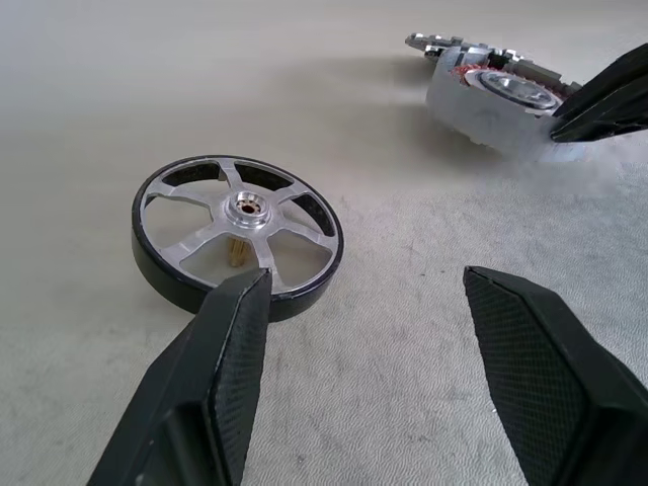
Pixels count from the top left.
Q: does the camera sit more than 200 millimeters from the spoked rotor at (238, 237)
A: No.
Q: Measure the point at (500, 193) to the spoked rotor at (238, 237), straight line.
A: About 14.6 centimeters.
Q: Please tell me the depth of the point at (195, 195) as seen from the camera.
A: About 15.5 centimeters.
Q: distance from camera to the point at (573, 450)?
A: About 6.1 centimeters.
